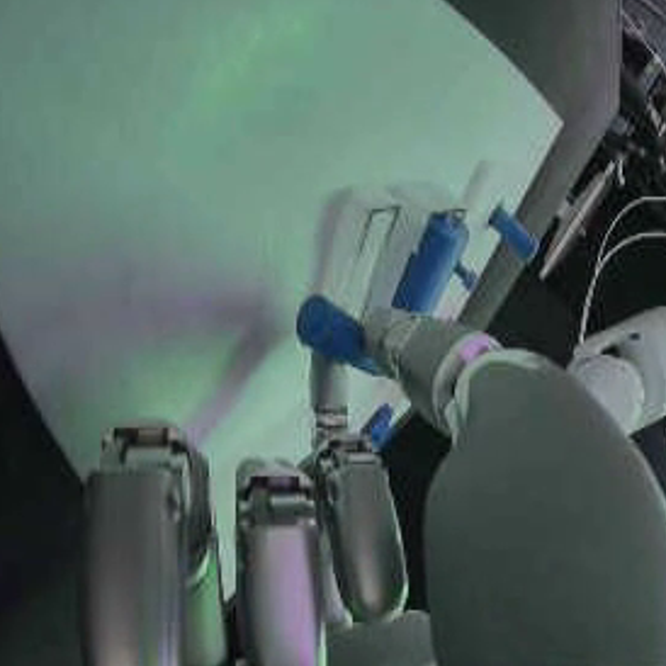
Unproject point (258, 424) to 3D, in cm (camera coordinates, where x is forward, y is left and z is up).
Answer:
(16.8, 4.0, -3.7)

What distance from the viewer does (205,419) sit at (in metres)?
0.133

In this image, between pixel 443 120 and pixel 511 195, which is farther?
pixel 511 195

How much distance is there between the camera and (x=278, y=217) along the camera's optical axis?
4.36 inches

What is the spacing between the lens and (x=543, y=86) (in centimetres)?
18.8

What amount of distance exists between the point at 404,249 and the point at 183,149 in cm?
10.2

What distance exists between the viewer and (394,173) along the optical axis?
0.141 meters

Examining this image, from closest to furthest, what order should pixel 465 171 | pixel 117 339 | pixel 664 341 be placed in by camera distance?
pixel 117 339 < pixel 465 171 < pixel 664 341

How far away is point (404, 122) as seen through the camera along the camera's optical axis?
12.6cm

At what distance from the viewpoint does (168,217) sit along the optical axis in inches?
3.24

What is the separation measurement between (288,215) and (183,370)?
5.6 centimetres

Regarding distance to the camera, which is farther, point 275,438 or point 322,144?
point 275,438

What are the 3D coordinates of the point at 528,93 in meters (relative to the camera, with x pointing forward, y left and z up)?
(0.180, -0.121, 0.138)

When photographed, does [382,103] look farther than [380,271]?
No

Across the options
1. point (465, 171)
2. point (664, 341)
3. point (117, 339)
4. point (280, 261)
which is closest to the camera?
point (117, 339)

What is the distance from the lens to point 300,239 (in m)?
0.124

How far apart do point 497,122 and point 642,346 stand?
0.305 meters

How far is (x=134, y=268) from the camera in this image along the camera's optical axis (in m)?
0.081

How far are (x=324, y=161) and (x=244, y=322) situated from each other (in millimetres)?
54

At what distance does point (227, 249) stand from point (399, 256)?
82mm

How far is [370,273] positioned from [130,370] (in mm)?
100

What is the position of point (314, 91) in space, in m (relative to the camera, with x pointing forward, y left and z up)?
(0.093, 0.008, 0.058)

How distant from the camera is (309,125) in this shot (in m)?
0.099
